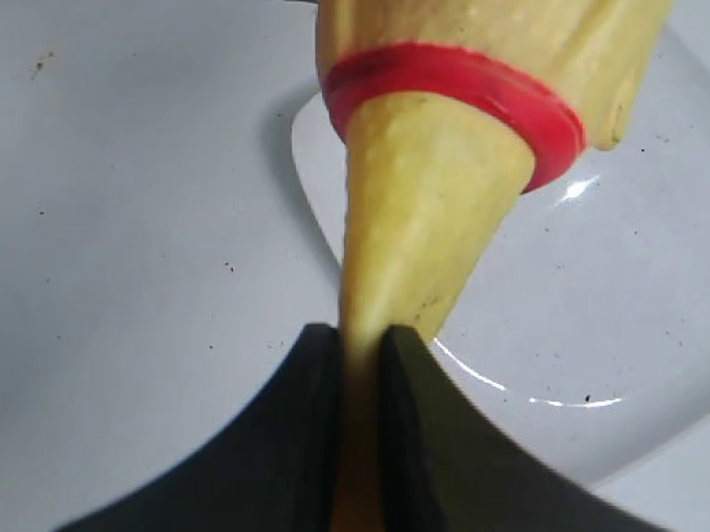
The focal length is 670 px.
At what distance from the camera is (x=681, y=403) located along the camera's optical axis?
1.103 feet

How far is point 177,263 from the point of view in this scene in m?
0.35

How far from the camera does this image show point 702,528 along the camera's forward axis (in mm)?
322

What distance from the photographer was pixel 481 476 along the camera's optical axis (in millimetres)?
71

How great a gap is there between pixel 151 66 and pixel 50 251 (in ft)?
0.39

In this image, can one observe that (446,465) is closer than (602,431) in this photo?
Yes

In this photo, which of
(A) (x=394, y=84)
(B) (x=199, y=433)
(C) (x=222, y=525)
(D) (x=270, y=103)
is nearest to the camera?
(C) (x=222, y=525)

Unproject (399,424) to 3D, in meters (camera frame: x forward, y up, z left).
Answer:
(0.086, -0.020, -0.006)

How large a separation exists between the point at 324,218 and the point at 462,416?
0.27m

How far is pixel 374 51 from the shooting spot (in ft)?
0.40

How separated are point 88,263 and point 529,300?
0.23 meters

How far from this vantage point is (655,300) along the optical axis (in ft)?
1.16

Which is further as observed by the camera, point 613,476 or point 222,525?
point 613,476

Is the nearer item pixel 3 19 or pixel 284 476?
pixel 284 476

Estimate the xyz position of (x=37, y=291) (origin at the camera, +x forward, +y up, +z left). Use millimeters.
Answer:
(338, -12, 157)

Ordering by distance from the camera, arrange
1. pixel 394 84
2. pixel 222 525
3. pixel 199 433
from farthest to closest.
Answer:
pixel 199 433 → pixel 394 84 → pixel 222 525

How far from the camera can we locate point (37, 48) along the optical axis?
38.0cm

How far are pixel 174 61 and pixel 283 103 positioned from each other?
68mm

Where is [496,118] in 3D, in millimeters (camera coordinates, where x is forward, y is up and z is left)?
(123, 27, -26)

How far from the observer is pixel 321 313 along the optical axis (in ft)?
1.12

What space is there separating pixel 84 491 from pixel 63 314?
3.27 inches

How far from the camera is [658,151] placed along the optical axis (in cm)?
37.9

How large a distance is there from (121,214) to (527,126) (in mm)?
276
